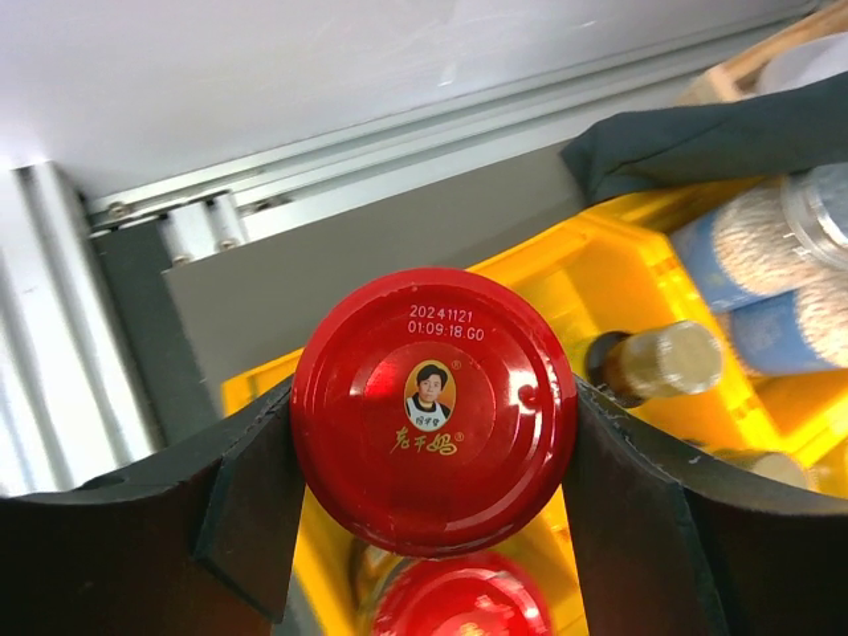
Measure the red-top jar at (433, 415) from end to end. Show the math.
Real size ≈ 6.3 cm
Endpoints: (433, 269), (433, 555)
Size in the image = 555 − 269 = 286 px
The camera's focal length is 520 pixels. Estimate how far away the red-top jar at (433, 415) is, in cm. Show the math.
Distance from the camera = focal length × real size ÷ size in the image = 520 × 6.3 ÷ 286 = 11.5 cm
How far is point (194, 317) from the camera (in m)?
0.306
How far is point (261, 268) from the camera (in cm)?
32.0
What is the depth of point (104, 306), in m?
0.301
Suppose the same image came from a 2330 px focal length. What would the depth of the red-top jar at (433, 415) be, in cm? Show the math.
Distance from the camera = focal length × real size ÷ size in the image = 2330 × 6.3 ÷ 286 = 51.3 cm
